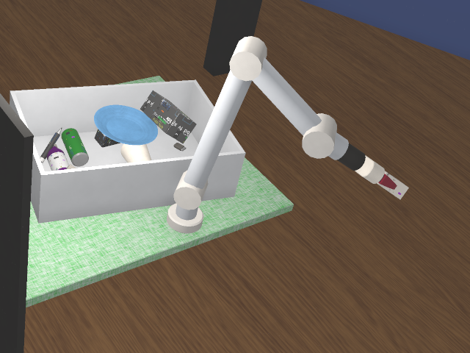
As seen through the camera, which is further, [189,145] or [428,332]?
[428,332]

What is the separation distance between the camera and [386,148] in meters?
4.362

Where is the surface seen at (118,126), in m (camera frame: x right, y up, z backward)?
(-0.350, 0.151, -2.277)

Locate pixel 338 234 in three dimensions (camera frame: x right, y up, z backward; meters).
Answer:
(0.499, -0.283, -3.667)

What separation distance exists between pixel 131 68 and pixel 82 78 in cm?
32.1

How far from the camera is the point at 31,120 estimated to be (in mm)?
2325

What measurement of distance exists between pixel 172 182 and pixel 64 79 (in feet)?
7.469

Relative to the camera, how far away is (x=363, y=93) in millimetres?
4818

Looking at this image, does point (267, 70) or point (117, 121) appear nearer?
point (267, 70)

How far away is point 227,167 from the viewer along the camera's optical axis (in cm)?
224.0

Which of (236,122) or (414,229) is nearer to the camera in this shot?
(414,229)

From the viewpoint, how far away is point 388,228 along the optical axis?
3.784m

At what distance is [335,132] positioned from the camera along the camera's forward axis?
1.870 meters

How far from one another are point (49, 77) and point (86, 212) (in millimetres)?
2301

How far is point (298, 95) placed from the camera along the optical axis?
1.854m

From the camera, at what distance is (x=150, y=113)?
2.308 m

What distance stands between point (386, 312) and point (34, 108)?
1.816 meters
